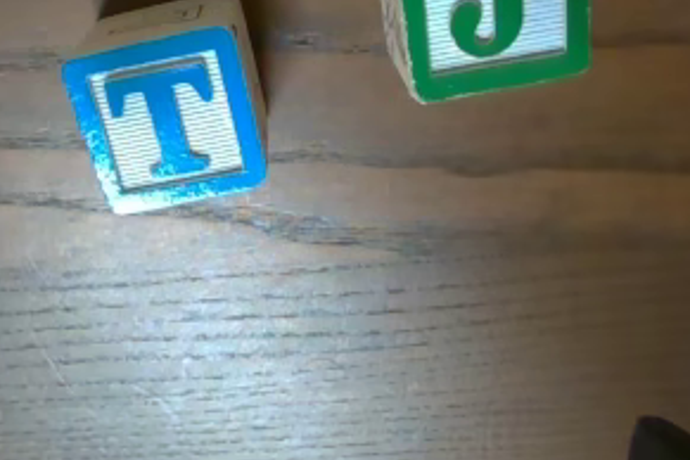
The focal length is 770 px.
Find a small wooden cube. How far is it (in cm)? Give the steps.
Pixel: (162, 74)
Edge pixels: (78, 125), (259, 85)
Apparent size = √((259 − 78)² + (125 − 85)²) = 185 px
Real size ≈ 3.2 cm
Depth = focal length × real size ÷ apparent size = 770 × 3.2 ÷ 185 = 13.3 cm
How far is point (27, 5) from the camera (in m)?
0.15
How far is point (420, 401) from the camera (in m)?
0.20
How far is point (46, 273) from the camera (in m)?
0.18
